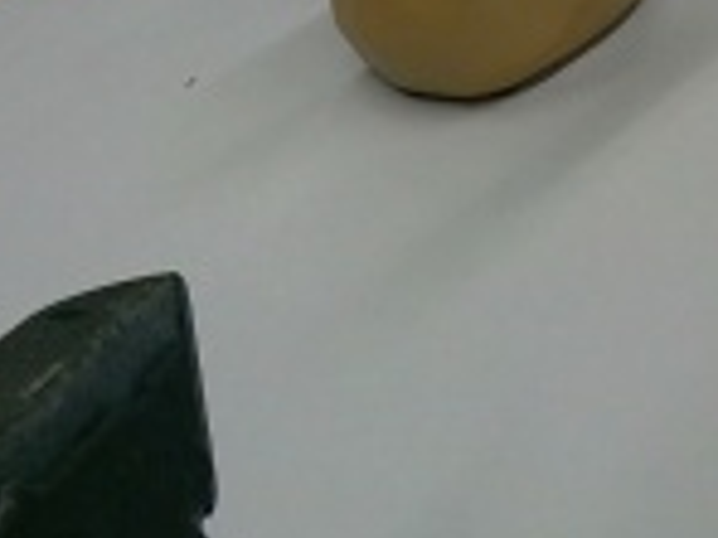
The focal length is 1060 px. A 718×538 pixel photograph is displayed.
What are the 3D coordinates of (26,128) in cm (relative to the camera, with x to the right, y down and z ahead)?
(-9.2, -3.9, 33.6)

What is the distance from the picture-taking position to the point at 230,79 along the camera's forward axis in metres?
0.32

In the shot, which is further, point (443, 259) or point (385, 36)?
point (385, 36)

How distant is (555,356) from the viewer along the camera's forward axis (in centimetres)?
18.9

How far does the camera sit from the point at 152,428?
0.09 m

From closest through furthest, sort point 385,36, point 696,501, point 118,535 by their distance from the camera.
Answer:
point 118,535
point 696,501
point 385,36

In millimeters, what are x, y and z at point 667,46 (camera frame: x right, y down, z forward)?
(78, -57, 262)

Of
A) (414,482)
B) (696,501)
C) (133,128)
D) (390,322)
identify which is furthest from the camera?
(133,128)

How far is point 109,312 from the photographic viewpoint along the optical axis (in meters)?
0.09

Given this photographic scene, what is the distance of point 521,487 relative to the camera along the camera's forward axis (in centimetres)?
16.8

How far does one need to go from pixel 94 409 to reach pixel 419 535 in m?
0.09

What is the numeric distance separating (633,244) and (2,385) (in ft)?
0.48

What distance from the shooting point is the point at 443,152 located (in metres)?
0.26

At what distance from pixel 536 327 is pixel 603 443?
0.03 m

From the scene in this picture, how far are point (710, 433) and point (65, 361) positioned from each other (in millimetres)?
111

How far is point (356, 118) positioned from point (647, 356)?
125 mm

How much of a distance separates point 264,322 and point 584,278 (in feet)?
0.22

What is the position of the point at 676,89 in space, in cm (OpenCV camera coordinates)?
(7.5, -4.3, 24.6)

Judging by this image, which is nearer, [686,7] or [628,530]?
[628,530]

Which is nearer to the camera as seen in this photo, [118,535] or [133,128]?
[118,535]

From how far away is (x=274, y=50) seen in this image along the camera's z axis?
1.078 feet

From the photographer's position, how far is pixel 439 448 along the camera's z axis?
18.1 centimetres

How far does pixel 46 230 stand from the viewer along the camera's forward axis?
0.935 ft
